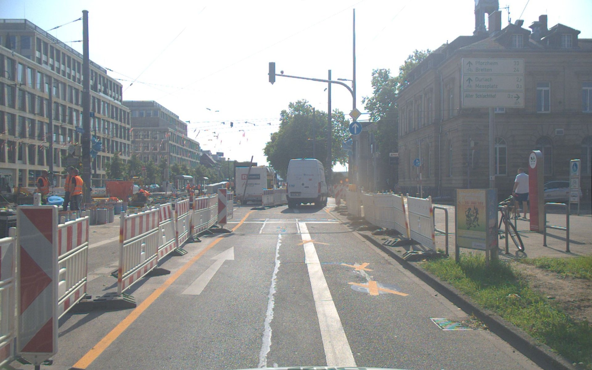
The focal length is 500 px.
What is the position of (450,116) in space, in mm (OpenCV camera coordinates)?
(11941, -4988, 39687)

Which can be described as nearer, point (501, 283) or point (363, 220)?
point (501, 283)

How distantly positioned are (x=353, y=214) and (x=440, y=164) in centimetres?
2150

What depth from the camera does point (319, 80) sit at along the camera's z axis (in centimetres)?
2237

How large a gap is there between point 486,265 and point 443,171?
112 feet

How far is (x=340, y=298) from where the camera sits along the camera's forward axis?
20.9 ft

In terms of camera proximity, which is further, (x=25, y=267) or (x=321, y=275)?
(x=321, y=275)

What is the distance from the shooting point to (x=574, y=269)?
7452 millimetres

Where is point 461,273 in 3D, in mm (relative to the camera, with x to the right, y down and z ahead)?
(2322, 1267, 7203)

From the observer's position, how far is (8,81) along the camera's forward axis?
69.4 meters

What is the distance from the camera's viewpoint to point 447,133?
3909 centimetres

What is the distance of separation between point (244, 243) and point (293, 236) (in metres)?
1.86

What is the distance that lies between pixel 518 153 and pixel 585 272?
31411mm

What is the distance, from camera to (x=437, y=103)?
136 feet

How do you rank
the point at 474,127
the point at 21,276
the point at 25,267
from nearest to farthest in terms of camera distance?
the point at 25,267 → the point at 21,276 → the point at 474,127

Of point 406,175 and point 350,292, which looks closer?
point 350,292

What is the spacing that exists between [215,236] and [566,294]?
919 centimetres

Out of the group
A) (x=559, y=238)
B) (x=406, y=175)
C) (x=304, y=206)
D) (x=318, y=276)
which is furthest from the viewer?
(x=406, y=175)

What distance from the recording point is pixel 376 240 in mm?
12364

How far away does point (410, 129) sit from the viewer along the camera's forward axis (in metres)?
50.3

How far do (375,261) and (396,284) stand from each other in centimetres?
226

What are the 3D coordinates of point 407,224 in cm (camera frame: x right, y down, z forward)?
(249, 94, 1157)

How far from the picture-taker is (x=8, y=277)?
12.3 ft
